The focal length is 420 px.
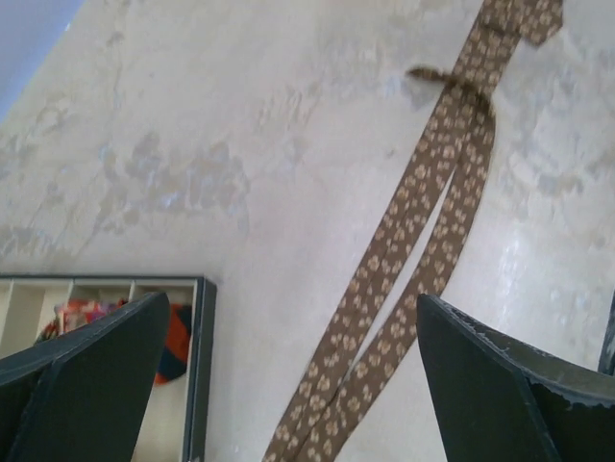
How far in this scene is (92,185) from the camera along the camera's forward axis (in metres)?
0.464

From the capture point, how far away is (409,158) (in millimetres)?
455

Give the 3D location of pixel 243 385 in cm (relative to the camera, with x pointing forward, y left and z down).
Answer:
(39.6, 6.1, 14.7)

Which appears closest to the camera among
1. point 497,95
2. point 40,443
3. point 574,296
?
point 40,443

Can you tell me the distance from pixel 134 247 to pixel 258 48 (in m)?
0.279

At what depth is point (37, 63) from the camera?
0.519 metres

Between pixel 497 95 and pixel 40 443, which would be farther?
pixel 497 95

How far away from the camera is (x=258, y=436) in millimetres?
382

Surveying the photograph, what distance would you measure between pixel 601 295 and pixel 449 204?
0.560 feet

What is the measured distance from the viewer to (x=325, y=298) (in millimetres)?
416

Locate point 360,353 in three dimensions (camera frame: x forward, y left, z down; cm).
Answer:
(39.9, -5.2, 11.8)

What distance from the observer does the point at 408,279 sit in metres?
0.417

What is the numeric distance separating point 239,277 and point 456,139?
278 millimetres

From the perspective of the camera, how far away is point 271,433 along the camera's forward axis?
38.2 cm

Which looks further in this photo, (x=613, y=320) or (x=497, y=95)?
(x=497, y=95)

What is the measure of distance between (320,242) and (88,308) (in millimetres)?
222

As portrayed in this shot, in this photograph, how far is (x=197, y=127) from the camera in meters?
0.479

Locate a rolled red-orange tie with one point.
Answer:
[174, 339]
